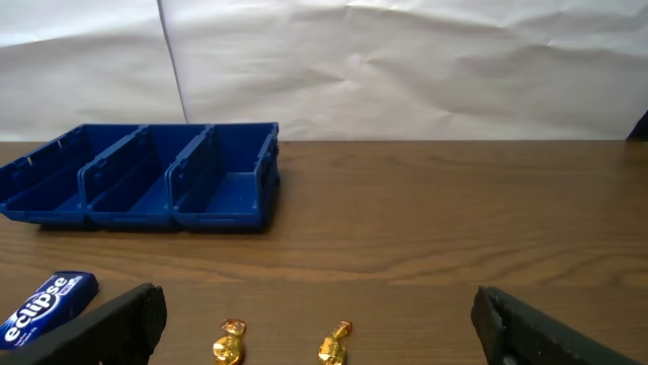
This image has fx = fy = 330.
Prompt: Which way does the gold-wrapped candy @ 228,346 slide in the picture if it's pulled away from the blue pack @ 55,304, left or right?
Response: right

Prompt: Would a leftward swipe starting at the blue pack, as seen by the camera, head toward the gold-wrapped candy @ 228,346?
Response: no

